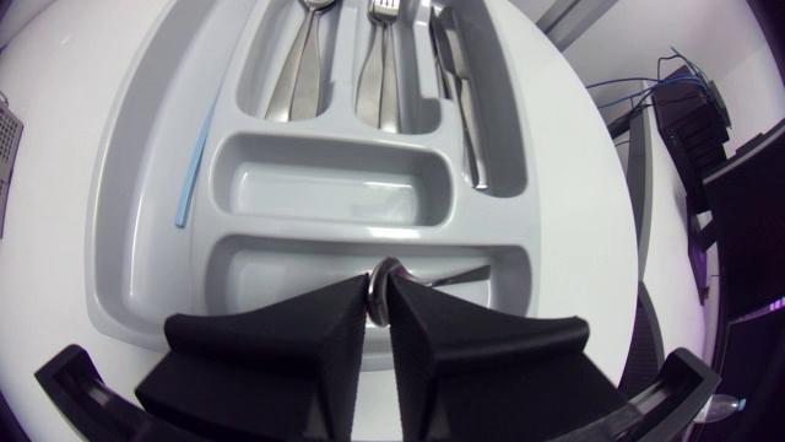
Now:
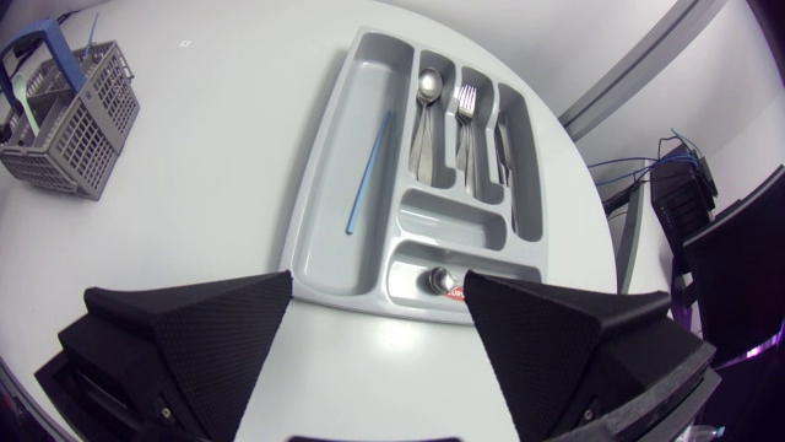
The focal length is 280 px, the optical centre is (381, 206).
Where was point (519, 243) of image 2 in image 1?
[480, 204]
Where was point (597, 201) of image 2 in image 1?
[601, 125]
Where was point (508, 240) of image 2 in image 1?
[456, 199]
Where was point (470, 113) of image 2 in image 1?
[393, 9]
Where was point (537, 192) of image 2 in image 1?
[511, 108]
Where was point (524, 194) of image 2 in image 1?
[491, 115]
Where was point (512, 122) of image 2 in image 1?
[462, 19]
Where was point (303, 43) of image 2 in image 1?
out of view
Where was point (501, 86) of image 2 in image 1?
out of view
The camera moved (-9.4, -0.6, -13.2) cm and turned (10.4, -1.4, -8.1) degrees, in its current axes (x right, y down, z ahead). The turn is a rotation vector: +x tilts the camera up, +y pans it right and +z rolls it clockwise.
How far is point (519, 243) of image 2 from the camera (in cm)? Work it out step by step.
Match in image 1: (480, 204)
Lens distortion: too large to triangulate
Depth ≈ 28.2 cm
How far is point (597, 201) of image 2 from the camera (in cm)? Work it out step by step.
Match in image 1: (601, 125)
Lens distortion: too large to triangulate
Depth ≈ 44.2 cm
